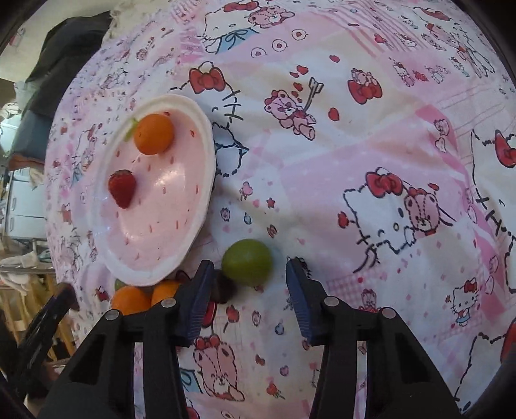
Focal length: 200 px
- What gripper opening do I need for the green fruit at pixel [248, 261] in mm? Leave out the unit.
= 31
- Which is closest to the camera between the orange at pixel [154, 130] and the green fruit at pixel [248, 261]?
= green fruit
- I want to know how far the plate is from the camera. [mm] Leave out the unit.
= 191
